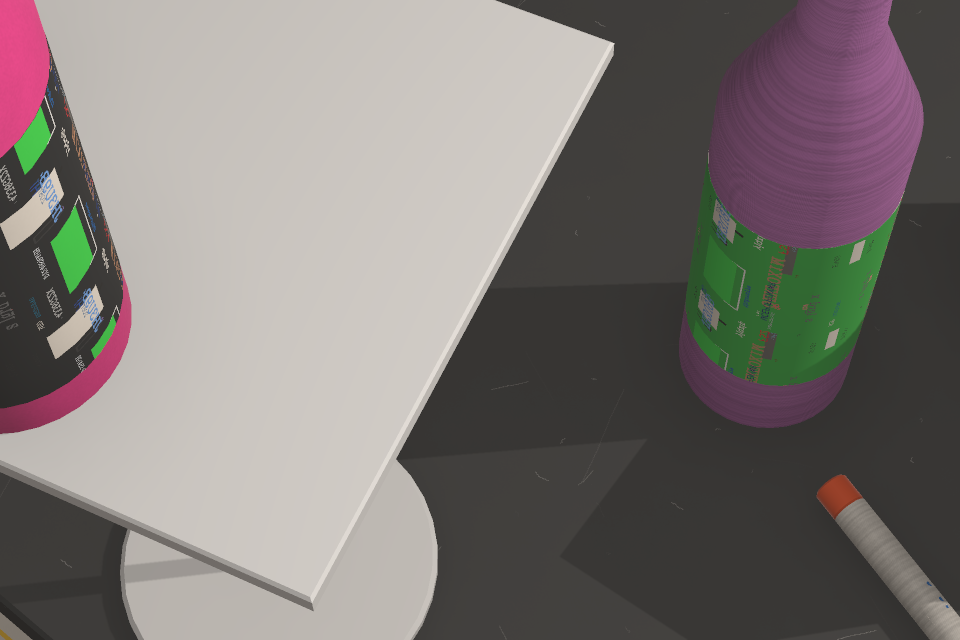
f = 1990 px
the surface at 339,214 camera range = 58.5 cm
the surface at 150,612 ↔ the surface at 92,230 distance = 34.6 cm
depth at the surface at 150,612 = 82.7 cm
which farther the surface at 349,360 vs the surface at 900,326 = The surface at 900,326
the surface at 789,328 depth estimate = 79.8 cm
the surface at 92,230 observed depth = 51.6 cm
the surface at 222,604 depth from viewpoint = 82.9 cm
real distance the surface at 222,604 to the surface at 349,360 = 29.7 cm
